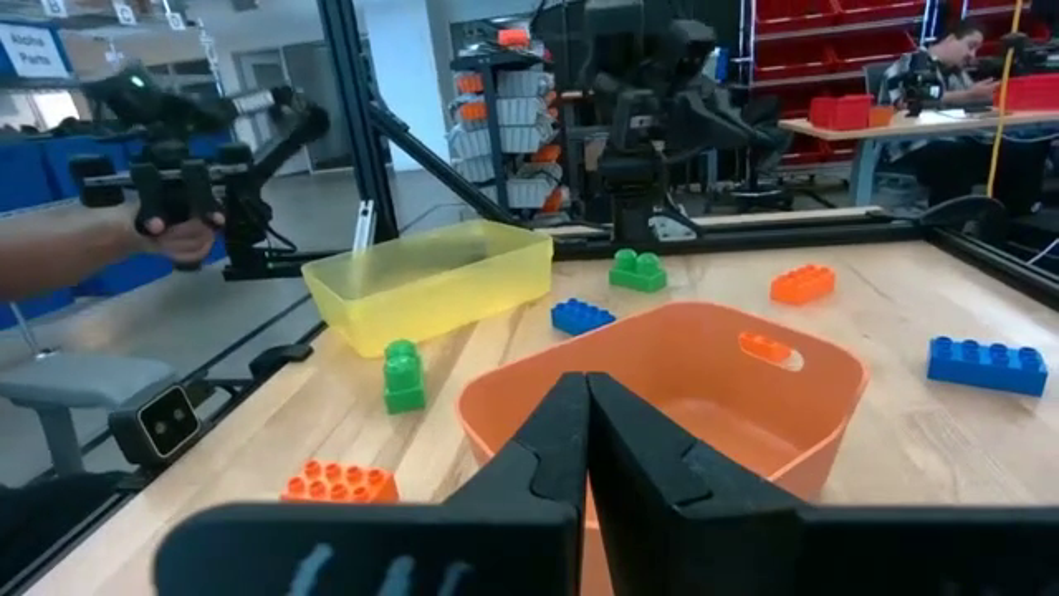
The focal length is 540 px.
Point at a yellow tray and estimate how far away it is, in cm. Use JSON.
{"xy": [432, 280], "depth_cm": 53.9}
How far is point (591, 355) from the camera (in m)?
0.382
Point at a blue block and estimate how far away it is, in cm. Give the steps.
Pixel: (998, 366)
Opposite edges: (984, 386), (991, 345)
Span in the image = sqrt((991 - 984)**2 + (386 - 345)**2) = 42 px
Actual span ~ 3.1 cm
Depth = focal length * actual span / span in the image = 540 * 3.1 / 42 = 39.9 cm
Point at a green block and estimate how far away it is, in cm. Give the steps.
Pixel: (637, 272)
Opposite edges: (612, 265), (666, 276)
Span in the image = sqrt((666 - 612)**2 + (276 - 265)**2) = 55 px
Actual span ~ 6.5 cm
Depth = focal length * actual span / span in the image = 540 * 6.5 / 55 = 63.8 cm
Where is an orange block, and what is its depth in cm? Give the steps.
Pixel: (803, 283)
Opposite edges: (772, 296), (834, 273)
Span in the image = sqrt((834 - 772)**2 + (296 - 273)**2) = 66 px
Actual span ~ 7.1 cm
Depth = focal length * actual span / span in the image = 540 * 7.1 / 66 = 58.1 cm
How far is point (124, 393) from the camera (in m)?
0.408
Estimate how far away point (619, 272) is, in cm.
63.5
